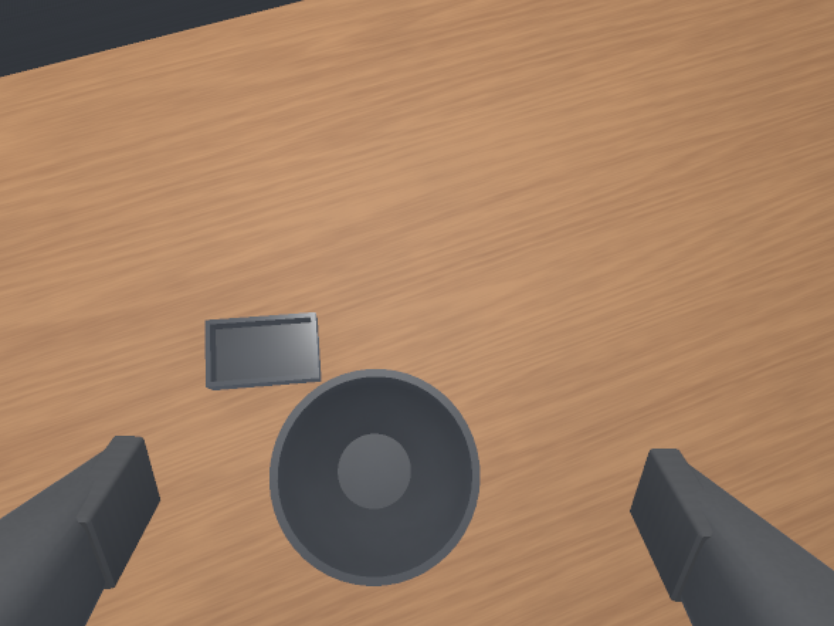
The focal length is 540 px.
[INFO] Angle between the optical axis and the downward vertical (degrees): 16
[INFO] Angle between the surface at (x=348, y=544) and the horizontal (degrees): 61
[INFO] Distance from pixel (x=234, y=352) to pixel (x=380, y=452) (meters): 0.124
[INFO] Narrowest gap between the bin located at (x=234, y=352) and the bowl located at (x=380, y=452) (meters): 0.029
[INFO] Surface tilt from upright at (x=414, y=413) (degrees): 30
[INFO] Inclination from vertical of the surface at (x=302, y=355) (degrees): 90
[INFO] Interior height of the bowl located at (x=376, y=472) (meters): 0.057
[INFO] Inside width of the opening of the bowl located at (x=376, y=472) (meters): 0.111
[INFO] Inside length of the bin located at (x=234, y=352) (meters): 0.068
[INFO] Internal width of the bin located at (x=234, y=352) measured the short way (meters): 0.039
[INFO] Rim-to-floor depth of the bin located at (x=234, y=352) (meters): 0.015
